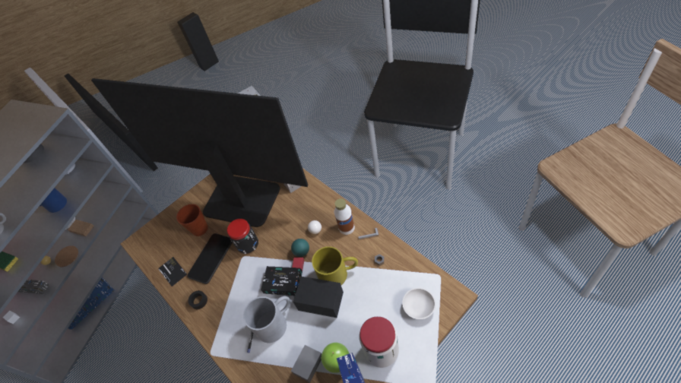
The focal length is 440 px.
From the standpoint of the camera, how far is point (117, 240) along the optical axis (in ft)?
7.085

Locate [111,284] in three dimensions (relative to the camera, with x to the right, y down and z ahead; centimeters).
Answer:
(-114.7, 46.6, 221.0)

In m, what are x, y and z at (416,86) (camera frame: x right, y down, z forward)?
(0.356, -0.496, 2.081)

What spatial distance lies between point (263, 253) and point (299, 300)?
0.761 ft

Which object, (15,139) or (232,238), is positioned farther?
(15,139)

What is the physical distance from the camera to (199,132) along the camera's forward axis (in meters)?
1.172

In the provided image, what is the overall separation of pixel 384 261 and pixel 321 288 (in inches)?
7.81

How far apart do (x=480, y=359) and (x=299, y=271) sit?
97.5 cm

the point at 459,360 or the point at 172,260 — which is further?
the point at 459,360

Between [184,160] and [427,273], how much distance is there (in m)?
0.779

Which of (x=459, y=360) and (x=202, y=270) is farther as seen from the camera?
(x=459, y=360)

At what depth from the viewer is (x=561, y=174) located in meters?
1.675

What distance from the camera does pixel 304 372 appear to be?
1050mm

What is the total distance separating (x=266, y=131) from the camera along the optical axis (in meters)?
1.078

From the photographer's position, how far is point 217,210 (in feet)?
4.610

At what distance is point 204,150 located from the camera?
1.187 meters

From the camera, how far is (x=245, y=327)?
1172 mm

